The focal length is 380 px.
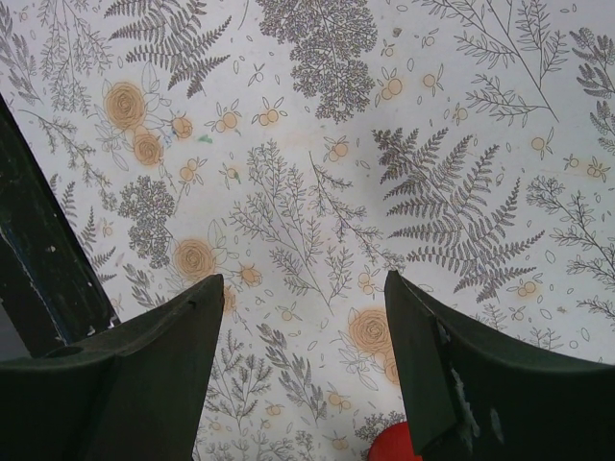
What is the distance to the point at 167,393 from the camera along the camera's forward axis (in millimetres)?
91

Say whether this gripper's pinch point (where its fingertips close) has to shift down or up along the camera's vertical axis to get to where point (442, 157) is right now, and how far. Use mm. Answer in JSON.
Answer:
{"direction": "up", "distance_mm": 77}

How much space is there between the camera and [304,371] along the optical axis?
1.124 ft

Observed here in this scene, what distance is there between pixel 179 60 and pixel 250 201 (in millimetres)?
129

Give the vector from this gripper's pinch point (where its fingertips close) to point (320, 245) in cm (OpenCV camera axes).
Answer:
(1.2, -1.0, 16.5)

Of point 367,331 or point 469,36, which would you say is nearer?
point 469,36

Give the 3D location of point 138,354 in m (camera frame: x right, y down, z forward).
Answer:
(-0.034, 0.024, 0.076)

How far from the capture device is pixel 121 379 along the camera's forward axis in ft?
0.23

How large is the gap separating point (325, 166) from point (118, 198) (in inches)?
7.70

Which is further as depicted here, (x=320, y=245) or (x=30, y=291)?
(x=30, y=291)

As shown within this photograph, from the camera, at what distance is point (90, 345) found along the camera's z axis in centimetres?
8.1

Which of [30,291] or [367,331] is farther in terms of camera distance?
[30,291]

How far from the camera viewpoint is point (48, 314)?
15.51 inches

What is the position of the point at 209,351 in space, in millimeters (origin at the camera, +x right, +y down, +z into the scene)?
(-34, 40, 128)

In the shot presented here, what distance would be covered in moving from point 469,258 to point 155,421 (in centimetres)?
26.1

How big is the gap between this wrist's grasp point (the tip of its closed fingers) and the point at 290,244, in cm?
17.1

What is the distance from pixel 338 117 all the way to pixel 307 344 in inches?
7.66

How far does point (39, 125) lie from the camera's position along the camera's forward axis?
13.74 inches

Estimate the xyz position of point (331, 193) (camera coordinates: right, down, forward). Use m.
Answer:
(0.019, -0.033, 0.303)

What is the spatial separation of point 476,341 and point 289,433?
1.080 ft

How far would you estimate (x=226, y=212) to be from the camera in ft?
1.07

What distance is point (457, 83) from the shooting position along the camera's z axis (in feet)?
0.87

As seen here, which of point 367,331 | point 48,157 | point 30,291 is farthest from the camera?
point 30,291

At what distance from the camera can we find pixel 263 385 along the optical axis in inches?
13.99

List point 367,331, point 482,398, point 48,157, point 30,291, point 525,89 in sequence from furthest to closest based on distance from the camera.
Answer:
1. point 30,291
2. point 48,157
3. point 367,331
4. point 525,89
5. point 482,398

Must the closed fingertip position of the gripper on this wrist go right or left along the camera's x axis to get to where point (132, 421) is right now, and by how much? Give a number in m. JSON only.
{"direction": "left", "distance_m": 0.033}

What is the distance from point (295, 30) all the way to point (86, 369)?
0.935ft
